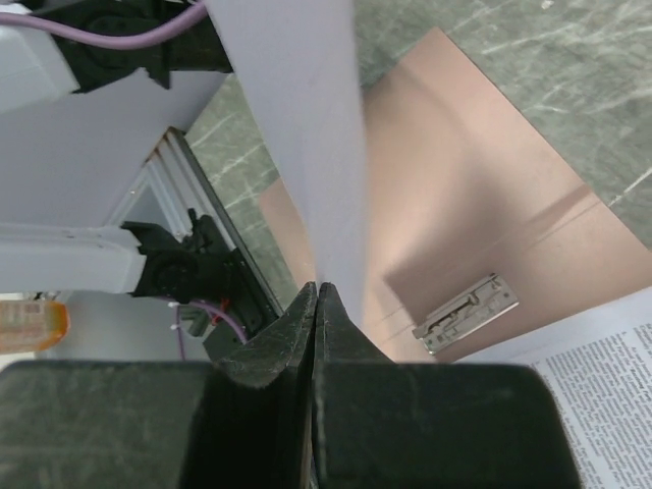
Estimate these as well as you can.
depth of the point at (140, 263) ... 42 centimetres
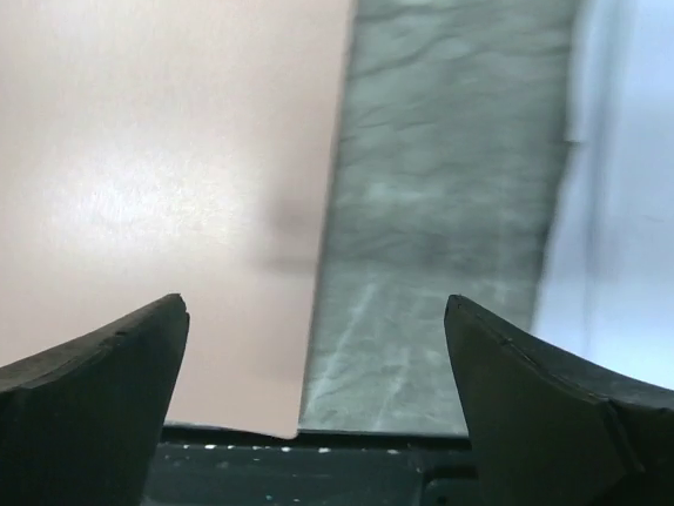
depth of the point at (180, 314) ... 15 centimetres
